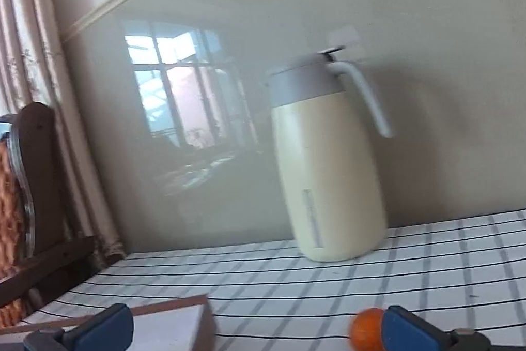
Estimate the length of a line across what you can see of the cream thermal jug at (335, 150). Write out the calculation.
Actual size ≈ 26.7 cm
Opposite edges: (316, 54), (356, 256)
Apparent size = √((356 − 316)² + (256 − 54)²) = 206 px
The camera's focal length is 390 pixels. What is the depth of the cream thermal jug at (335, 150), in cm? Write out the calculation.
Depth = focal length × actual size / apparent size = 390 × 26.7 / 206 = 50.5 cm
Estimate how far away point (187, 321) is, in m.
0.40
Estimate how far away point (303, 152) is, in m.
0.48
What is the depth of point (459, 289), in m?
0.35
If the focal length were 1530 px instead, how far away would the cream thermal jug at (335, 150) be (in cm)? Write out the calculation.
Depth = focal length × actual size / apparent size = 1530 × 26.7 / 206 = 198.3 cm
